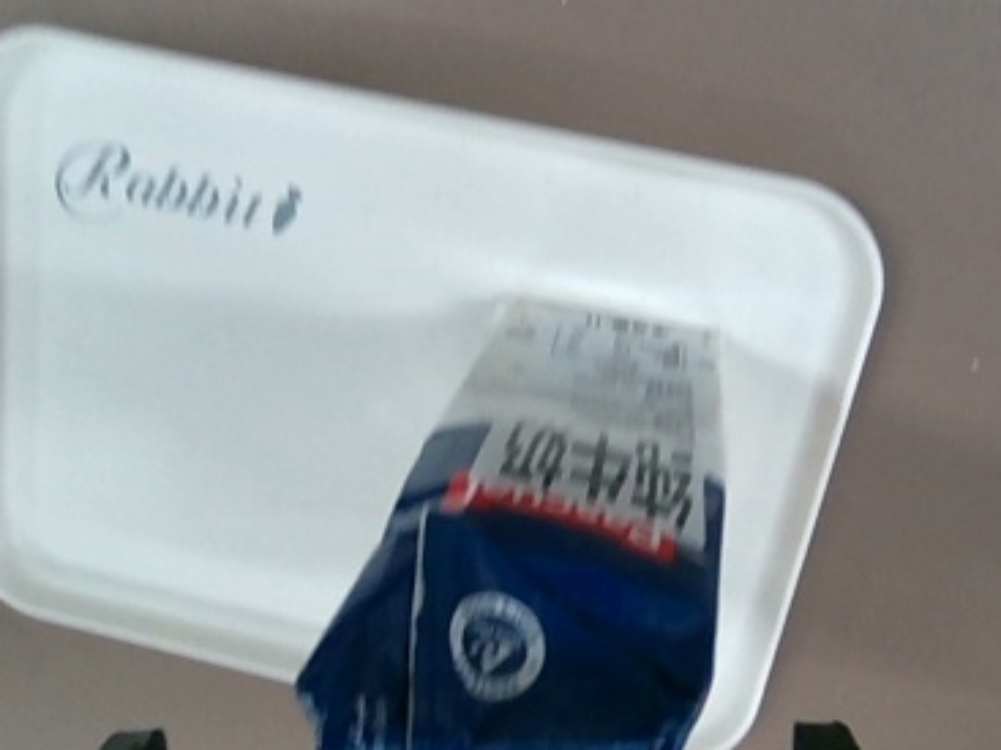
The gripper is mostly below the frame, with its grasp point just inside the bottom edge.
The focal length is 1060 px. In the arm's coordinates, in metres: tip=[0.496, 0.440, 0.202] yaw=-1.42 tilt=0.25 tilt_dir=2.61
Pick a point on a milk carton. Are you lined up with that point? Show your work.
Milk carton: pixel (533, 655)
Spot straight below the gripper: (482, 743)
Gap right in the image ≈ 0.005 m
Gap up in the image ≈ 0.006 m
Image right, in the arm's axes = (cos(yaw), sin(yaw)) = (cos(-1.42), sin(-1.42)) = (0.150, -0.989)
Image up, in the arm's axes = (-sin(yaw), cos(yaw)) = (0.989, 0.150)
Move = gap right × image right + gap up × image up = 0.005 × (0.150, -0.989) + 0.006 × (0.989, 0.150) = (0.007, -0.004) m
Target = tip + move = (0.496, 0.440) + (0.007, -0.004) = (0.503, 0.436) m
Length of the move = √(0.007² + (-0.004)²) = 0.008 m
Lined up (within 0.02 m)? 0.008 < 0.02, so yes
